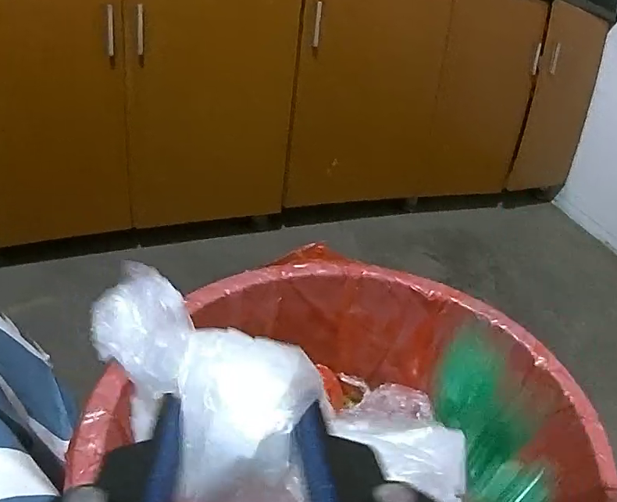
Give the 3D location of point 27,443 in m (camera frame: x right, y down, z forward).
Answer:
(-0.153, 0.106, 0.217)

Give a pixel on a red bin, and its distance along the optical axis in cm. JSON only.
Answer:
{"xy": [579, 402], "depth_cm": 24.5}

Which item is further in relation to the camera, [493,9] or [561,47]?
[561,47]

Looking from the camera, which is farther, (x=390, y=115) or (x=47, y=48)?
(x=390, y=115)

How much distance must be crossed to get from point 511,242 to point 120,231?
1137 millimetres

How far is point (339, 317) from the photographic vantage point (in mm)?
330

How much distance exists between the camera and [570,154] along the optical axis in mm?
1572

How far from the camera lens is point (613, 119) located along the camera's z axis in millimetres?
1401

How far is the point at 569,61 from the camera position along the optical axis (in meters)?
1.323

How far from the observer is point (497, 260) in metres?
1.326

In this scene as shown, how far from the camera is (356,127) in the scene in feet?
3.911

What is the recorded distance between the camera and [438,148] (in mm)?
1336

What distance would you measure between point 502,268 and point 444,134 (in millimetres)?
408

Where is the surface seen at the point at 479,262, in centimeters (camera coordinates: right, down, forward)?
(48.4, 2.6, 130.5)

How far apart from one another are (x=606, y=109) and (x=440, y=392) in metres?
1.578

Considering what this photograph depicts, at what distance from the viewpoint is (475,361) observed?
1.018 ft

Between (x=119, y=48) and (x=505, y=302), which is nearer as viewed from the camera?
(x=119, y=48)

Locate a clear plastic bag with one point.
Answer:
(219, 387)

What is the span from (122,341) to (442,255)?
1.259 m
